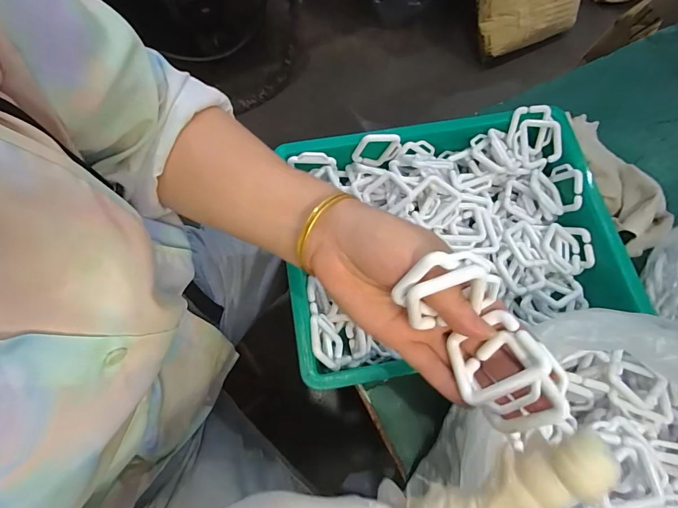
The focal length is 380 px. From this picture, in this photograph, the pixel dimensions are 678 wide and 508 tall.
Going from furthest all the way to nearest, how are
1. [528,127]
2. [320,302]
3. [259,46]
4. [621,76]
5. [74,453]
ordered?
[259,46]
[621,76]
[528,127]
[320,302]
[74,453]

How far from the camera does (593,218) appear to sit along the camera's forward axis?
0.406 meters

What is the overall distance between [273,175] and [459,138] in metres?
0.271

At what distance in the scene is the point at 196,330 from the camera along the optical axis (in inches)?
14.99

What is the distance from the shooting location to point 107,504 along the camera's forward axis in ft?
1.109

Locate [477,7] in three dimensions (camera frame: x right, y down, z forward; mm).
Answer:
(549, -981, 1497)

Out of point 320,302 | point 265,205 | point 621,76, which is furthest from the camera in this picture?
point 621,76

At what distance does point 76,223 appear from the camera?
0.625ft

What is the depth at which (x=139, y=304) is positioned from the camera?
0.735 feet

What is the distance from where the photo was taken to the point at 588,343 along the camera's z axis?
28.5 centimetres

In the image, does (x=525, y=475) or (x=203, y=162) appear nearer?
(x=525, y=475)

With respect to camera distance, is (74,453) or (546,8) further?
(546,8)

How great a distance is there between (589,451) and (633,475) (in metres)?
0.209

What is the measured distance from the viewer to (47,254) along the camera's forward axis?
181mm

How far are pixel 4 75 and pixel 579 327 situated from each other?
383 millimetres

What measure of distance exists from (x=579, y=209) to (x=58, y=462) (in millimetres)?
489

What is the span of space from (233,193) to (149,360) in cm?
12.4

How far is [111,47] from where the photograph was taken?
0.753 feet

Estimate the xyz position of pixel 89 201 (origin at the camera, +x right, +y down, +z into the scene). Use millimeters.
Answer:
(-130, -27, 196)

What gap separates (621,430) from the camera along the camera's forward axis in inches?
11.65

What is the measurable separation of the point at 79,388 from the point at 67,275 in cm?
6.0

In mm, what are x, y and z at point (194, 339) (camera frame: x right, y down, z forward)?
(-145, 86, 379)

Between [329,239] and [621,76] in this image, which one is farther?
[621,76]
